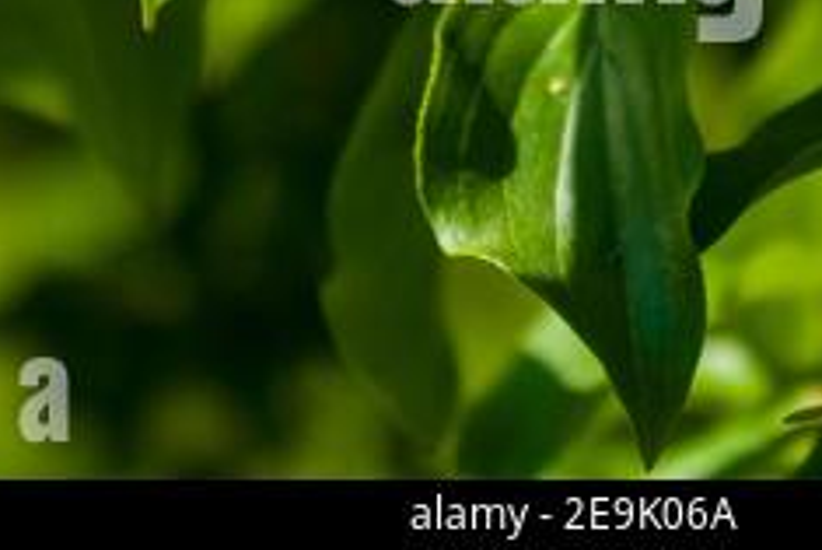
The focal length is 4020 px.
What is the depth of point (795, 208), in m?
0.507
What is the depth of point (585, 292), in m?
0.387
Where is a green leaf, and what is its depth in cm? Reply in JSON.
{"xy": [575, 180], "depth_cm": 39.3}
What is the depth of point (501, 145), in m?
0.397
